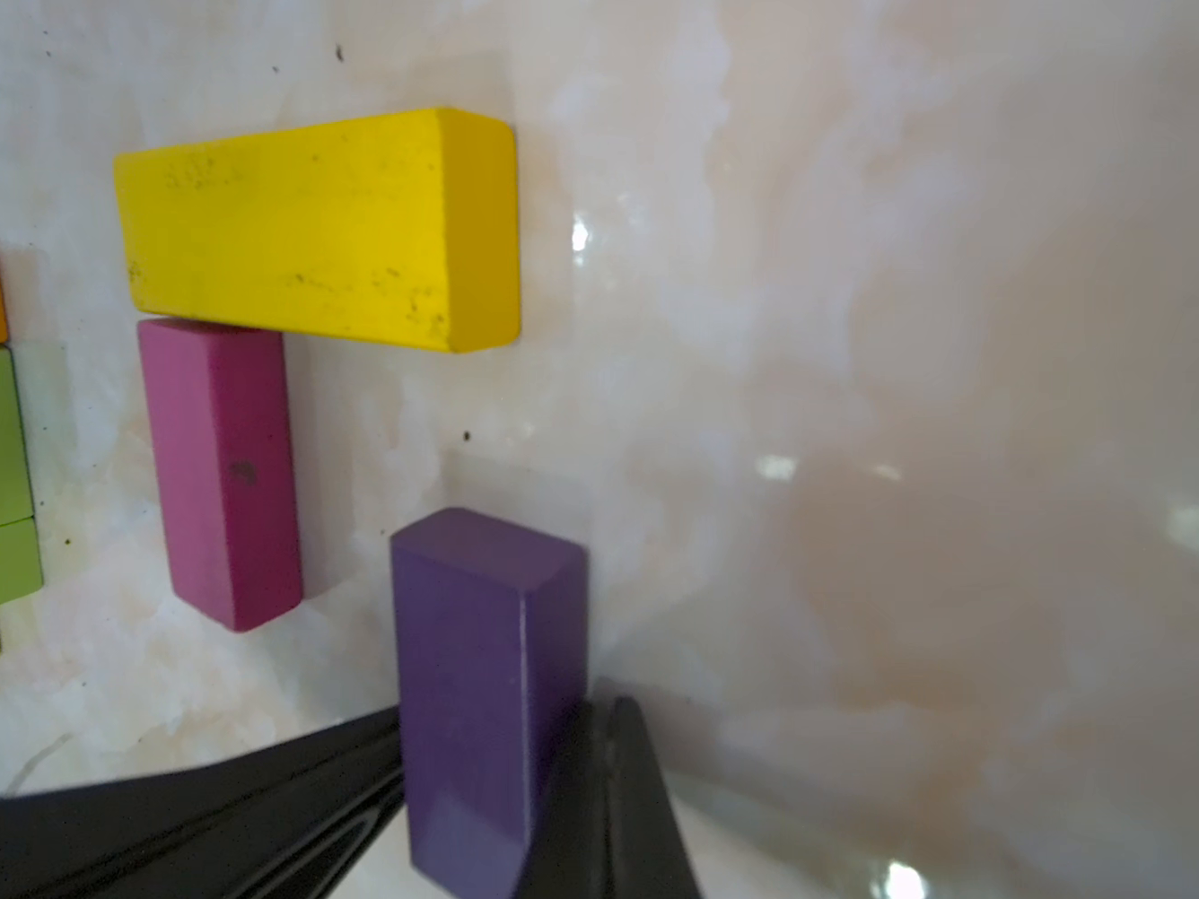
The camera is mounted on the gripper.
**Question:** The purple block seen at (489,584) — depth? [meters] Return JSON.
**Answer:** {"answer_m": 0.083}

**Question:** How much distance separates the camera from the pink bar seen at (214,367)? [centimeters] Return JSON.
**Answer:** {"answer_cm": 11.6}

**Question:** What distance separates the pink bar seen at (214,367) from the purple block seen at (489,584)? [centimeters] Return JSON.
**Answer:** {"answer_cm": 7.5}

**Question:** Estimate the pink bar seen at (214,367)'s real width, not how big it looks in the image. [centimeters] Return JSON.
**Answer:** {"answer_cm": 3.0}

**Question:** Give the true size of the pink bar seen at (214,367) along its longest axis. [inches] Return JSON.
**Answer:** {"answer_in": 2.4}

